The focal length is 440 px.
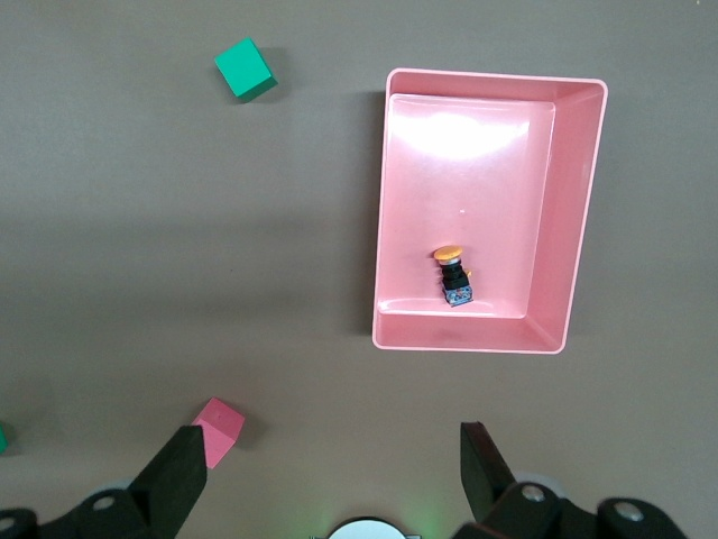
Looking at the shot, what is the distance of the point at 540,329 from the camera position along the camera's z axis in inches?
23.12

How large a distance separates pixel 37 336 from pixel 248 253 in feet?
1.110

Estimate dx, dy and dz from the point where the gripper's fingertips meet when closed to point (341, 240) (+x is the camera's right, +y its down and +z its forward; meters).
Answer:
(-0.017, -0.102, 0.436)

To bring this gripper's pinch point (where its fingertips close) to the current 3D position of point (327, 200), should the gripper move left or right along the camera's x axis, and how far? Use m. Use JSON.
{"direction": "left", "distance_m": 0.036}

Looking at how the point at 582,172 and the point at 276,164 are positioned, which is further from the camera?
the point at 276,164

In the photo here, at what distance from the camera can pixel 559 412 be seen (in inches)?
26.55

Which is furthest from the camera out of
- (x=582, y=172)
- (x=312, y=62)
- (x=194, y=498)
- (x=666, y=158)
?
(x=666, y=158)

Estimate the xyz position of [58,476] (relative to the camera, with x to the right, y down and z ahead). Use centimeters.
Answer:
(-48.5, 32.9, 68.9)

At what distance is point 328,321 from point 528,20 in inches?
18.52

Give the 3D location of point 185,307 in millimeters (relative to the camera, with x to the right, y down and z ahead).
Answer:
(-252, 51, 620)

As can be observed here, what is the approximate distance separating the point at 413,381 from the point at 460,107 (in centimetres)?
39.3

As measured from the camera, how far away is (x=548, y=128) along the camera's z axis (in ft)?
1.852

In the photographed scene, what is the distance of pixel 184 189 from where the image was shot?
57.8 cm

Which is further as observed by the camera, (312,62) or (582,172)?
(312,62)

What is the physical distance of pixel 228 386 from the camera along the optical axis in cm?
65.3

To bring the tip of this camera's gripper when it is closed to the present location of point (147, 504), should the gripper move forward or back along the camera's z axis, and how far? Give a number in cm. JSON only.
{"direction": "back", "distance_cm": 5.1}

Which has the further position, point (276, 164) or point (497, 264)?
point (497, 264)

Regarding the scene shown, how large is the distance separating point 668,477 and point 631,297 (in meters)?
0.333

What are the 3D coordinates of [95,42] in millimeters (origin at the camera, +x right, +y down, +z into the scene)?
(-328, -282, 530)

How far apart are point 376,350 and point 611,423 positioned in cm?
39.6

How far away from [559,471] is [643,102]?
565 mm

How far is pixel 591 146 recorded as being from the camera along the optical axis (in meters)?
0.488

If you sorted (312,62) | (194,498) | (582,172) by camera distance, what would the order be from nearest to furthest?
1. (194,498)
2. (582,172)
3. (312,62)

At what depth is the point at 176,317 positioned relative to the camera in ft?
2.046

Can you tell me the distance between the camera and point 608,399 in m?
0.670

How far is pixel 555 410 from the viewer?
0.673 m

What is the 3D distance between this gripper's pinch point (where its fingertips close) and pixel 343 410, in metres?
0.526
